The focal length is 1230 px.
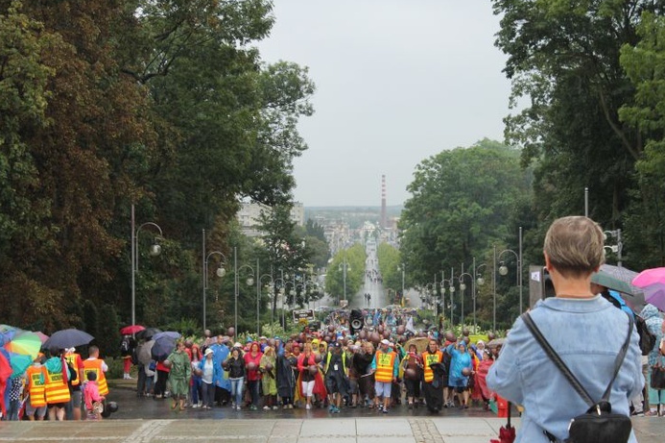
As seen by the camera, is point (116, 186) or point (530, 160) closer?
point (116, 186)

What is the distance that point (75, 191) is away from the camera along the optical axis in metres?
31.9

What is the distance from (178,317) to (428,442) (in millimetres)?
53895

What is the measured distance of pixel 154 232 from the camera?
45.4 m

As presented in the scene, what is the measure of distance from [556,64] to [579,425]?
45.0 m

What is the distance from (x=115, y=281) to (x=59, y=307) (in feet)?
38.8

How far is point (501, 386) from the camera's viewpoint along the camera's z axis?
14.8ft

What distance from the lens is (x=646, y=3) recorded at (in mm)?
42530

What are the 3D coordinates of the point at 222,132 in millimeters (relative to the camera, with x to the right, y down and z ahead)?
(-3875, -3134, 43026)

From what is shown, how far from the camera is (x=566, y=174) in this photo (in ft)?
175

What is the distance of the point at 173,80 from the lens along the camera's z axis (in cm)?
4338

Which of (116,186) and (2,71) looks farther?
(116,186)

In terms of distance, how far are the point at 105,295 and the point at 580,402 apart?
135ft

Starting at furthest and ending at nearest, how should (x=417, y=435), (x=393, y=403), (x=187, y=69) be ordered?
(x=187, y=69) > (x=393, y=403) > (x=417, y=435)

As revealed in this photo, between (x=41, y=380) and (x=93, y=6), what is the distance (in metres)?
14.8

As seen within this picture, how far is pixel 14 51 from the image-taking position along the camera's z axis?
27846 millimetres

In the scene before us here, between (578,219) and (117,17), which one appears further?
(117,17)

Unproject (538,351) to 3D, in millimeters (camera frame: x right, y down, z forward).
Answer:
(739, 464, 4401)

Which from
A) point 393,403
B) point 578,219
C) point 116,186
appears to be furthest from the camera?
point 116,186

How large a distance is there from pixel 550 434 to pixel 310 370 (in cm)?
2202

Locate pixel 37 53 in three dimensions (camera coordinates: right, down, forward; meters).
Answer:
(-6.86, -3.91, 28.49)

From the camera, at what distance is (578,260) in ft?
14.5

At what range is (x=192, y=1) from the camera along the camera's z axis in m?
39.0
